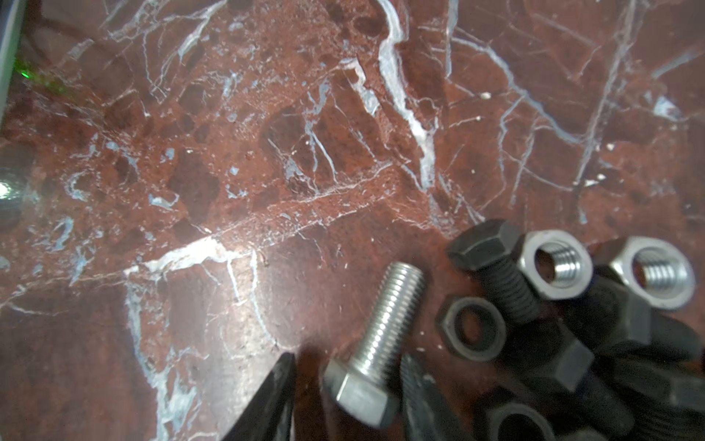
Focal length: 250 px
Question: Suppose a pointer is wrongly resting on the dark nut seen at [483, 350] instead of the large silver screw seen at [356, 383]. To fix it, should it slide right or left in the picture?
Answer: left

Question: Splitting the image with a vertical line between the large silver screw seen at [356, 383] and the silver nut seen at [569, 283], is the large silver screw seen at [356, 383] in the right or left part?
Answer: left

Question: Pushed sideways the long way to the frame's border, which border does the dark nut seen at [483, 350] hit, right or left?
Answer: left

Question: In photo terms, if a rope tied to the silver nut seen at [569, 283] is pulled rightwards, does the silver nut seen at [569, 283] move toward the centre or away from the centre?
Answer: away from the centre

